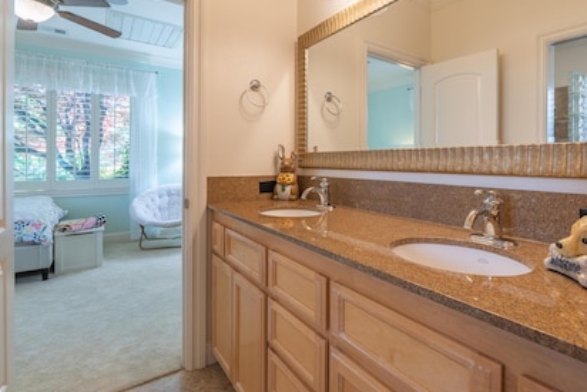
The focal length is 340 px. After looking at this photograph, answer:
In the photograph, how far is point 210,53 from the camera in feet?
6.33

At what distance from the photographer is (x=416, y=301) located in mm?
687

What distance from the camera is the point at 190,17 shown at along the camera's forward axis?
6.12ft

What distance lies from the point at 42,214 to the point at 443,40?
4022 mm

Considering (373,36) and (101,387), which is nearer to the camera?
(373,36)

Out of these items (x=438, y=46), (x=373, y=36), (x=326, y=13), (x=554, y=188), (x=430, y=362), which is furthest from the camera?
(x=326, y=13)

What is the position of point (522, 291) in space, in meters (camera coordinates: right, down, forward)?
(0.43, 0.18, 0.59)

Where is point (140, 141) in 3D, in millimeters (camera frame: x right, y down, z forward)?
(-2076, -803, 5109)

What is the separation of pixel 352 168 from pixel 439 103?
24.5 inches

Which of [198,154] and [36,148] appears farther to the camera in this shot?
[36,148]

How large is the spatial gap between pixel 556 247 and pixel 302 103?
1.69 metres

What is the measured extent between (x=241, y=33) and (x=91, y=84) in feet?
11.9

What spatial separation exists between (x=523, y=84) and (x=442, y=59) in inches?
13.7

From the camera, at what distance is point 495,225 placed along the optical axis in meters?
0.97

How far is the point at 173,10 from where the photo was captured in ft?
11.2

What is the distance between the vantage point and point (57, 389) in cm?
199

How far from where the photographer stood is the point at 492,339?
547mm

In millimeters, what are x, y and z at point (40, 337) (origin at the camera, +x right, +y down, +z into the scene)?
(-1554, 864, 2566)

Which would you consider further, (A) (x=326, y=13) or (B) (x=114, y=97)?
(B) (x=114, y=97)

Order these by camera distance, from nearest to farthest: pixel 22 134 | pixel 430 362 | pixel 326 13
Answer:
pixel 430 362, pixel 326 13, pixel 22 134

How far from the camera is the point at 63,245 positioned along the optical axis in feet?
12.7

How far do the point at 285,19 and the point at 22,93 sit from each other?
13.1 feet

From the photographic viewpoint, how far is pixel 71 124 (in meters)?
4.88
